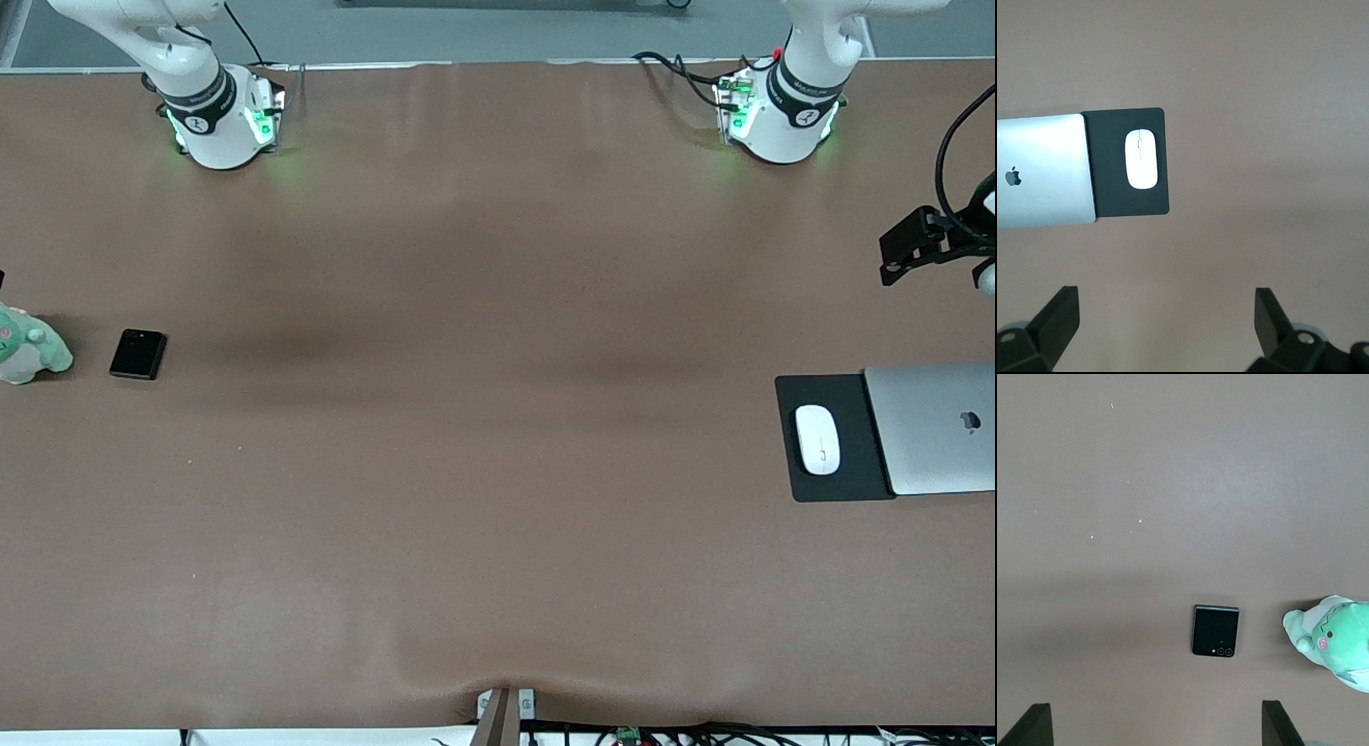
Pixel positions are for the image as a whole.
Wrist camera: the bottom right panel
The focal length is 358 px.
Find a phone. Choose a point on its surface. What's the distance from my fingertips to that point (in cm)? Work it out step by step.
Where the fingertips would meet: pixel (1157, 708), depth ~ 16.4 cm
Phone: pixel (1215, 630), depth ~ 58.5 cm
Forward = object depth - fingertip depth = 58.5 - 16.4 = 42.1 cm
Right of the fingertips ~ 6.8 cm
Down from the fingertips ~ 2.5 cm
Straight-line distance = sqrt(forward**2 + right**2 + down**2) = sqrt(42.1**2 + 6.8**2 + 2.5**2) = 42.7 cm
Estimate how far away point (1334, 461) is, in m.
0.551
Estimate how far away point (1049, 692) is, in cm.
61.5
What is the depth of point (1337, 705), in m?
0.613
